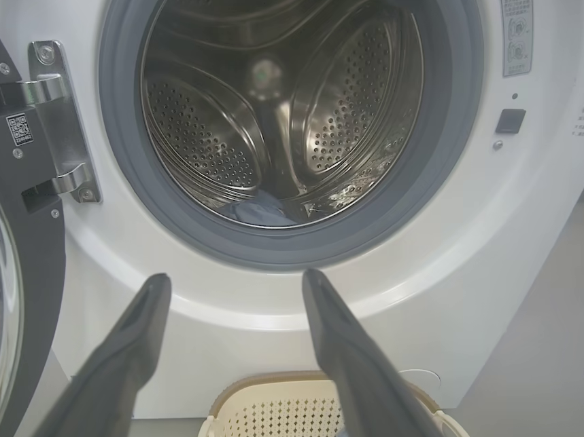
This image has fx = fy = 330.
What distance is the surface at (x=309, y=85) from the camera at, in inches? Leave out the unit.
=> 24.9
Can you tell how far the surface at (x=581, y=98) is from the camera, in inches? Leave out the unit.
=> 12.4
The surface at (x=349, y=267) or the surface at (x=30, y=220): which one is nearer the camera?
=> surface at (x=30, y=220)
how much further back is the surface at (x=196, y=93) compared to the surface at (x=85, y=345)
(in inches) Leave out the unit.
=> 9.0
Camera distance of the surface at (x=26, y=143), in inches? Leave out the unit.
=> 8.9
